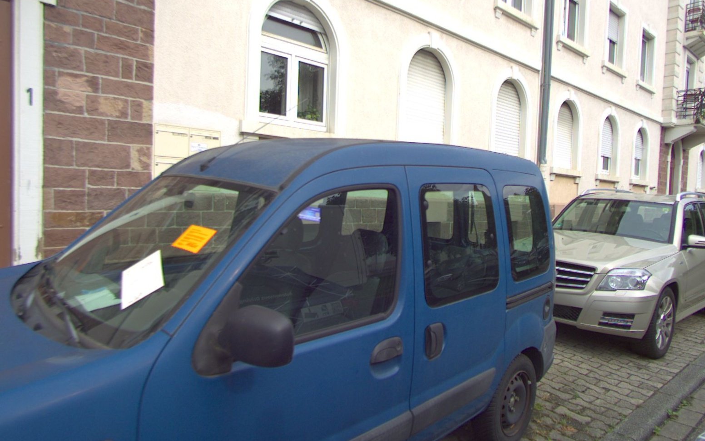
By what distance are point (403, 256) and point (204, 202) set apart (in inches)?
106

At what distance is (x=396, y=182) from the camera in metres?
2.00

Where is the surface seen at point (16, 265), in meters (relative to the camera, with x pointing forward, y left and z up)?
(2.16, 1.62, -0.21)

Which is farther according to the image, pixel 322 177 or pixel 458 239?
pixel 458 239

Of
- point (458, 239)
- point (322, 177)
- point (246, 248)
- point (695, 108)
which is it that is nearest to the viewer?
point (322, 177)

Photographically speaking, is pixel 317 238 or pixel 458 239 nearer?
pixel 317 238

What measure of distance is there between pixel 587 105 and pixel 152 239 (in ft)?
40.6

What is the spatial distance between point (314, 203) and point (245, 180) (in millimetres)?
403

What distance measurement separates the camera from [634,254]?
15.0ft

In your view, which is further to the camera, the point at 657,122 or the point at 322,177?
the point at 657,122

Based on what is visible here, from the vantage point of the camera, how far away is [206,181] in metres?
1.94

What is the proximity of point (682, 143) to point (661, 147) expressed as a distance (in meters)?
2.37

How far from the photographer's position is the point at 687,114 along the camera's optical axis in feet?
55.5

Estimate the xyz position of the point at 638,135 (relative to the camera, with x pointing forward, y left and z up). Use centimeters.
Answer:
(1462, -924, 266)

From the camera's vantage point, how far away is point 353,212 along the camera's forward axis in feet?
6.03

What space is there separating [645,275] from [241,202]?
4.07m

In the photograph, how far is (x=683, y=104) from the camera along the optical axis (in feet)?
52.3

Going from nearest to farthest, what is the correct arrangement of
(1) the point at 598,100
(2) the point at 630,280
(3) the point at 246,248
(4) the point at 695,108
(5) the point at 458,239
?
1. (5) the point at 458,239
2. (3) the point at 246,248
3. (2) the point at 630,280
4. (1) the point at 598,100
5. (4) the point at 695,108

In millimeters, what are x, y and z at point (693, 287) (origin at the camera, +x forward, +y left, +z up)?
(5027, -3772, -713)

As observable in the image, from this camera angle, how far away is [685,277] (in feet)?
15.1

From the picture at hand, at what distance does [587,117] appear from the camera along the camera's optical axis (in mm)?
11701

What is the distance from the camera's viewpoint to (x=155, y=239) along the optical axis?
5.66ft

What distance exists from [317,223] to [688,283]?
4.59 meters
